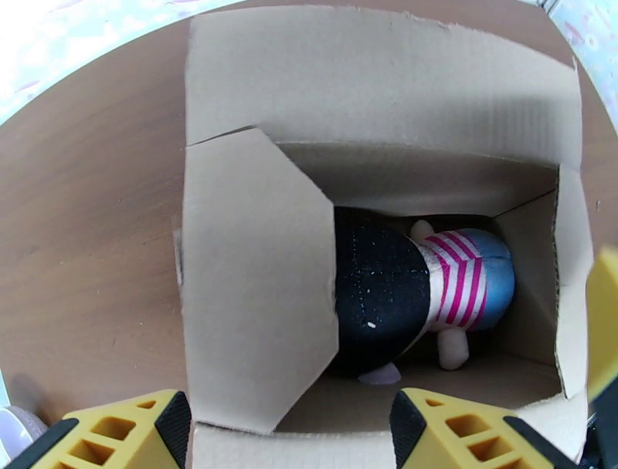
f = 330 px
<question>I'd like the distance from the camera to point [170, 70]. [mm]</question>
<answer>339 mm.</answer>
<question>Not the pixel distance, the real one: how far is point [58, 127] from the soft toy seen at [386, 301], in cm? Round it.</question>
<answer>46 cm.</answer>
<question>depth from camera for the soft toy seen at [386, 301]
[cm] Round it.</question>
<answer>20 cm.</answer>
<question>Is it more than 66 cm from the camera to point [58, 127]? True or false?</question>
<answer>False.</answer>
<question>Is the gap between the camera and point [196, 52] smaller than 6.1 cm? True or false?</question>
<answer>False.</answer>
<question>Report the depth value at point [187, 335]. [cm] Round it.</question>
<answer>13 cm.</answer>
